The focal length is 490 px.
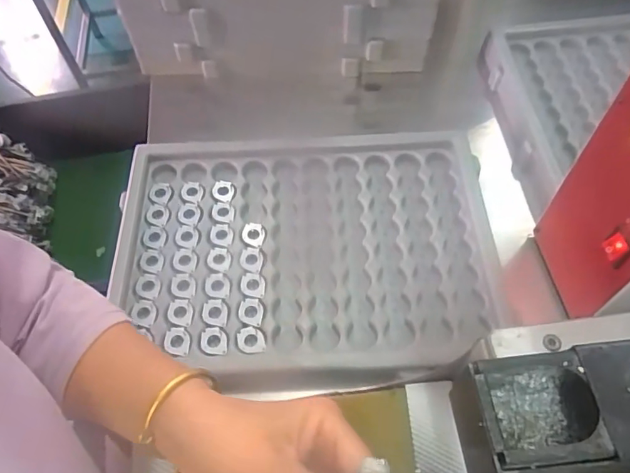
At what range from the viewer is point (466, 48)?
74.5cm

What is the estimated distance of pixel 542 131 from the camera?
615 mm

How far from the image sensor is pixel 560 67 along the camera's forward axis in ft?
2.233

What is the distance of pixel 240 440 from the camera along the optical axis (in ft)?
0.742

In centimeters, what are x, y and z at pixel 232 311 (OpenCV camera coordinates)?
(-8.2, 7.5, 47.9)

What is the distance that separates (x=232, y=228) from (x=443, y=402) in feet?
0.935

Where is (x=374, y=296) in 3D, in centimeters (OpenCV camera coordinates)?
(5.9, 6.0, 48.4)

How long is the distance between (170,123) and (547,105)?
54.6cm

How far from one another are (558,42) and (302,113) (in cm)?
37.8

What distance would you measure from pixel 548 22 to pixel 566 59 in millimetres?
67

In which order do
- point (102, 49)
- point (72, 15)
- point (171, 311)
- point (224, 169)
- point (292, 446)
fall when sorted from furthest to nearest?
point (102, 49) > point (72, 15) > point (224, 169) > point (171, 311) > point (292, 446)

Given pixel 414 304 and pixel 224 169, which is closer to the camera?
pixel 414 304

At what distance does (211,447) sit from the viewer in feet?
0.756

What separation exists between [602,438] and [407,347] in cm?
23.8

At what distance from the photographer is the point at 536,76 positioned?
67.0cm

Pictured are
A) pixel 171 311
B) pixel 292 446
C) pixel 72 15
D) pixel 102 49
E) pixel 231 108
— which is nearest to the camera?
pixel 292 446

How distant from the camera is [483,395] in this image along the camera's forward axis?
0.775ft

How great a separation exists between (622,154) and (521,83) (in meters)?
0.322

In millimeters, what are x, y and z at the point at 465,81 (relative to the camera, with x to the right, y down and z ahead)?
(213, -218, 703)

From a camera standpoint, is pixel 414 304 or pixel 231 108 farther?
pixel 231 108

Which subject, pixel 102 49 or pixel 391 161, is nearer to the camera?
pixel 391 161

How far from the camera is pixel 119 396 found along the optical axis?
0.287 meters

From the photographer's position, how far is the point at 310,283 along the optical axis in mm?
489
